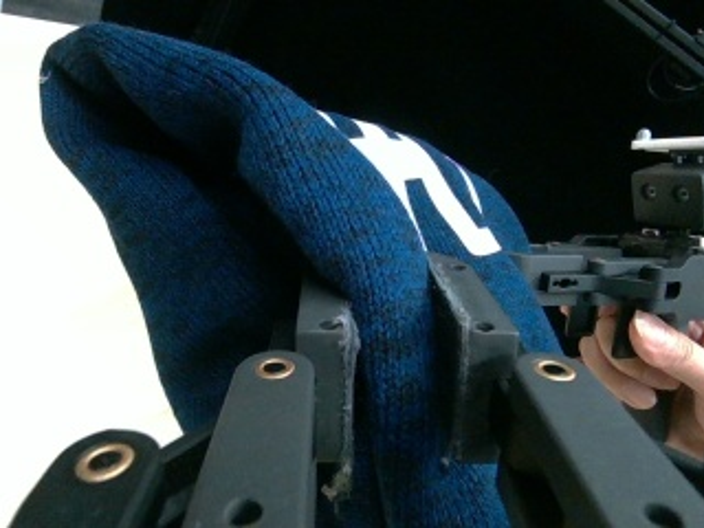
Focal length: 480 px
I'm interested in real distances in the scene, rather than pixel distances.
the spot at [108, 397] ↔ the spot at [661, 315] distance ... 26.8 cm
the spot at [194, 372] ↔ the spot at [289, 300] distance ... 2.6 cm
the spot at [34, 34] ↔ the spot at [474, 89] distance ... 100.6 cm
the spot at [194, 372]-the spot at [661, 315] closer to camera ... the spot at [194, 372]
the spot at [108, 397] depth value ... 22.4 cm
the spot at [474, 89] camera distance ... 118.4 cm
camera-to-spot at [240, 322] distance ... 9.9 cm
